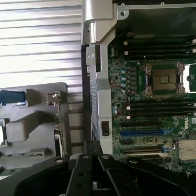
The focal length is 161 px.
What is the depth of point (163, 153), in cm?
36.4
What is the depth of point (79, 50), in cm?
36.1
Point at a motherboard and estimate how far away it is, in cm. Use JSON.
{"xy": [134, 87], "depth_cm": 35.2}
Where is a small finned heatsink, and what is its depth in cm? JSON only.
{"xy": [189, 149], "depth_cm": 35.9}
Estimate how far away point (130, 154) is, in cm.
36.4
